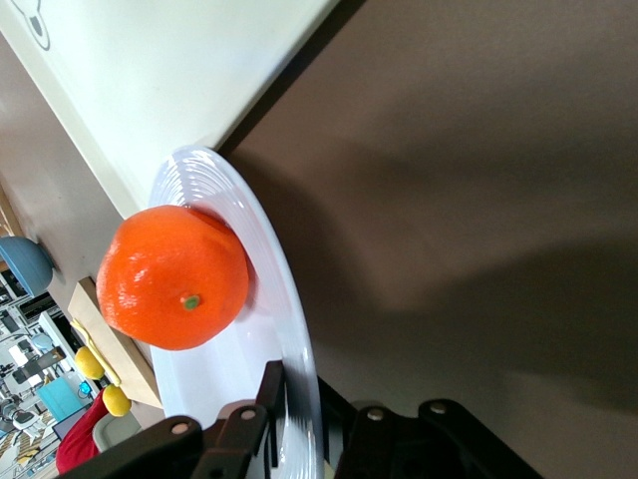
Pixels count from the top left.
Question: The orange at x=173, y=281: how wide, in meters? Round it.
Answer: Approx. 0.07 meters

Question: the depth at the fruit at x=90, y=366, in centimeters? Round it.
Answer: Approx. 87 centimeters

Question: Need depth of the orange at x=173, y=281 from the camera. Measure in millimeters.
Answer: Approx. 163 millimeters

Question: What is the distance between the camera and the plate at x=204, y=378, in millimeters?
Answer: Approx. 260 millimeters

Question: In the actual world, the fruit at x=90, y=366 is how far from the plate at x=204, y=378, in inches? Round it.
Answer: Approx. 31 inches

